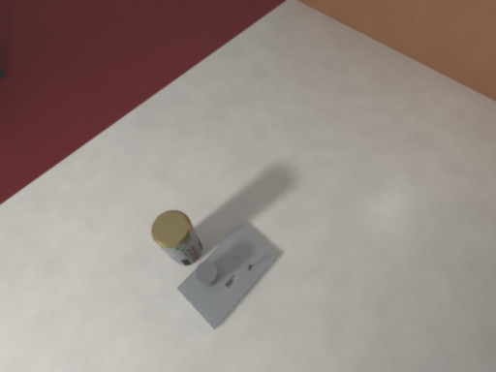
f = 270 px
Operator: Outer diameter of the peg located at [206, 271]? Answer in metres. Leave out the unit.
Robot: 0.032
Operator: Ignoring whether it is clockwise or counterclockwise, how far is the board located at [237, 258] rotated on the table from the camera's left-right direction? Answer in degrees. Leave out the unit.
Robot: 47
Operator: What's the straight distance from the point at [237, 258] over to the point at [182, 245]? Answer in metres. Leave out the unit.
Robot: 0.136
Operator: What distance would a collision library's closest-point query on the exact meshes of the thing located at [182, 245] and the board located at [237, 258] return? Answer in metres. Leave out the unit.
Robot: 0.009
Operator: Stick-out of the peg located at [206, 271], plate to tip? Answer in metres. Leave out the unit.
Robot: 0.046
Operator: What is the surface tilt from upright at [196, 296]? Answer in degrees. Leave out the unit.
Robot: 90
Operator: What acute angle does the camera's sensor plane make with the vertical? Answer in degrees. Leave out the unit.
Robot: 64
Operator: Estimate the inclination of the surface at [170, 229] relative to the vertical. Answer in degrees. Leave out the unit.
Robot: 90
